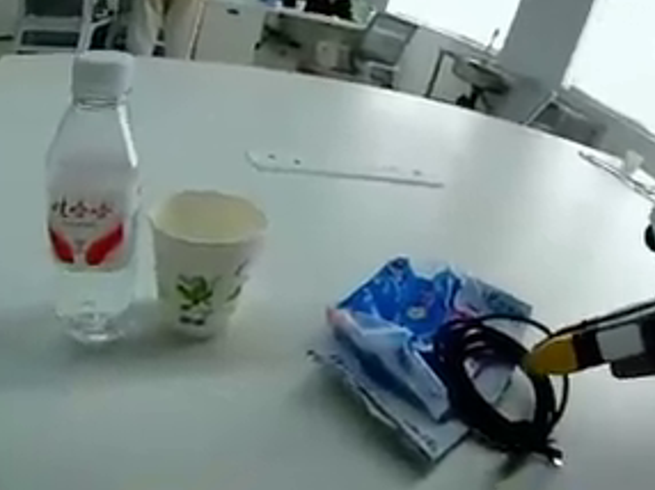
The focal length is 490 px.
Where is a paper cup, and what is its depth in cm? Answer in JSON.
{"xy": [188, 287], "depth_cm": 28.1}
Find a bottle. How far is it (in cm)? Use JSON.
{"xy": [92, 177], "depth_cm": 21.5}
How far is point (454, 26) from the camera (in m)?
3.46
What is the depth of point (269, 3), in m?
2.86
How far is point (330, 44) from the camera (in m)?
3.21
